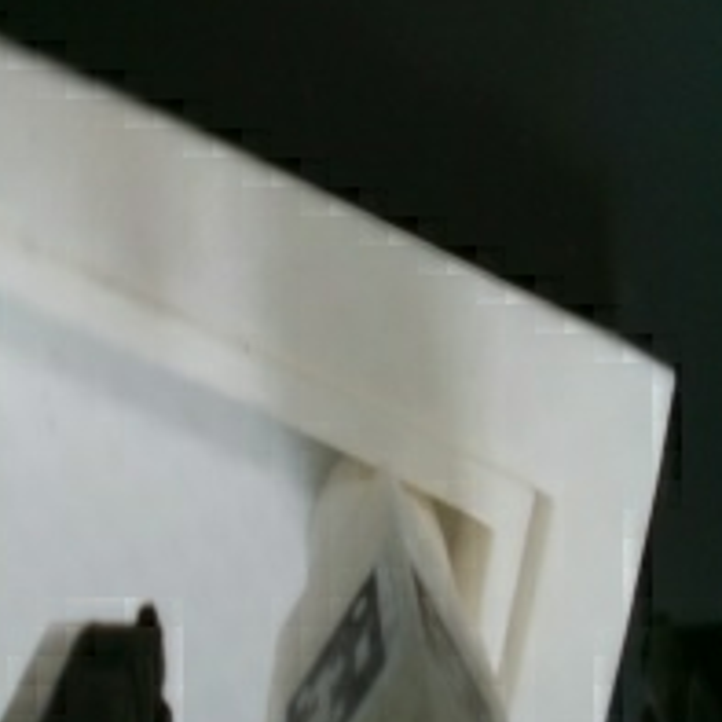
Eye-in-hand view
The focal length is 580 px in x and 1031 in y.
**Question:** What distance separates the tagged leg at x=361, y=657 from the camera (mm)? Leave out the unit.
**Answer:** 80

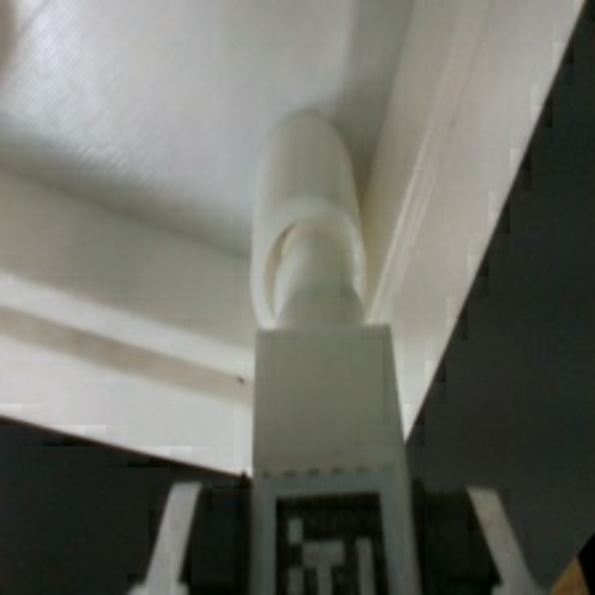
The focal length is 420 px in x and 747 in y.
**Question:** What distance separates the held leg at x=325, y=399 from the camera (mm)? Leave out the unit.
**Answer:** 77

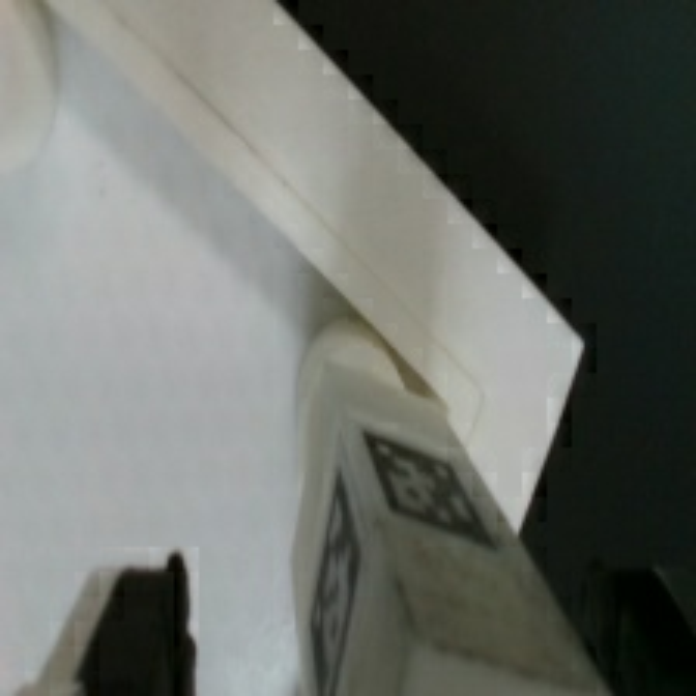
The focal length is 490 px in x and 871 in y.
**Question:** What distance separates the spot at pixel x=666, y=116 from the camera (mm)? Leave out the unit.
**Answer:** 155

